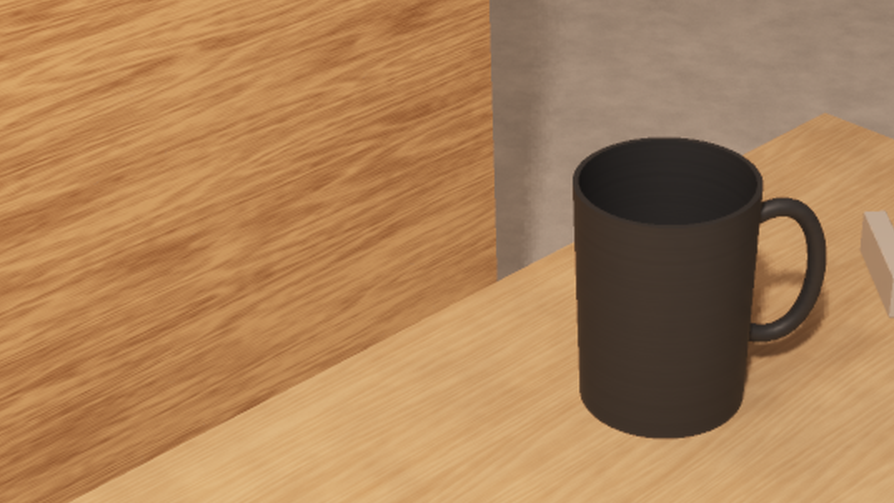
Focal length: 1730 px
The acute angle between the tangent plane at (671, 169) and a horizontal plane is 89 degrees.
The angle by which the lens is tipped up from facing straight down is 59 degrees.
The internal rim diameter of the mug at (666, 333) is 3.5 in.
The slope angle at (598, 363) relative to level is 88 degrees.
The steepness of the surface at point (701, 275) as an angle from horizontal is 88 degrees.
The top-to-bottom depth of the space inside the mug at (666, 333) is 4.9 in.
